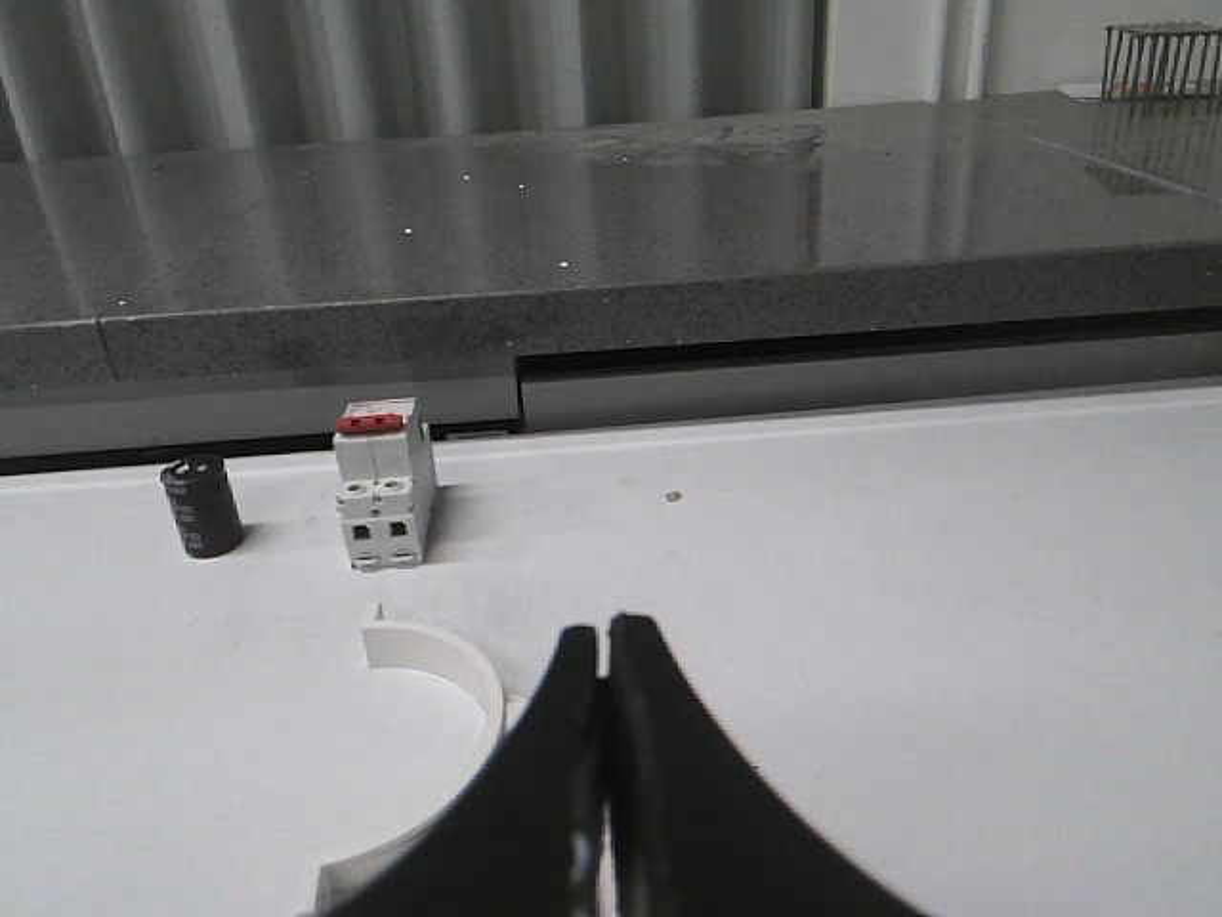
Physically, the capacitor is about 5 cm in length.
In this image, the depth of the capacitor is roughly 47 cm.
